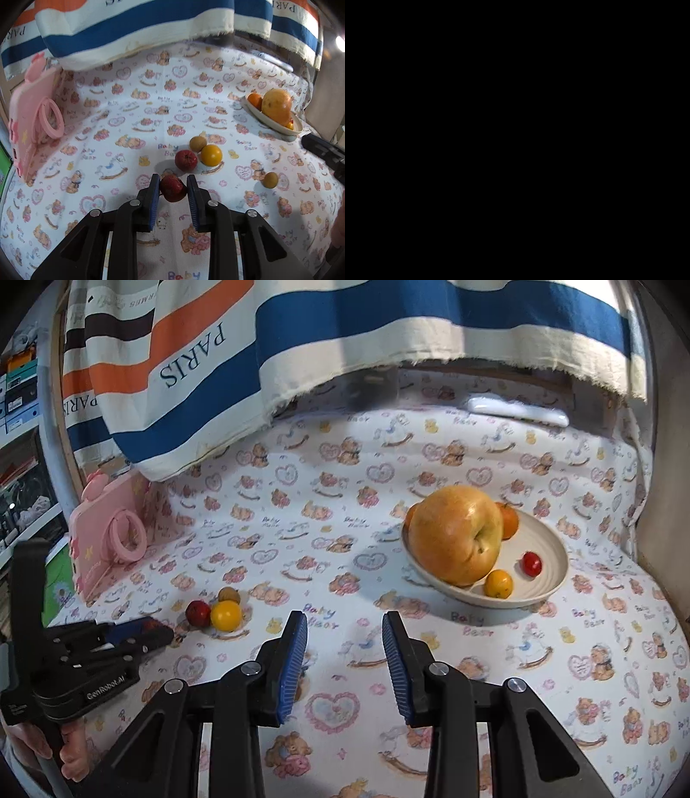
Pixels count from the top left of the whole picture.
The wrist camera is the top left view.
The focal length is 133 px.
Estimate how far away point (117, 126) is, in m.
0.23
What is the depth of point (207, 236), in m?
0.10
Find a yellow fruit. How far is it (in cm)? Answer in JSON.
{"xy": [211, 155], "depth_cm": 15.6}
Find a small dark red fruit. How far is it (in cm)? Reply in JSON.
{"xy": [172, 189], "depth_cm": 10.5}
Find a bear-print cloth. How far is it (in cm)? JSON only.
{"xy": [129, 120], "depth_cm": 24.4}
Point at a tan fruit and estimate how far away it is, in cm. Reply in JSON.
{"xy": [197, 143], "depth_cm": 17.6}
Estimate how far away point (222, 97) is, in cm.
33.5
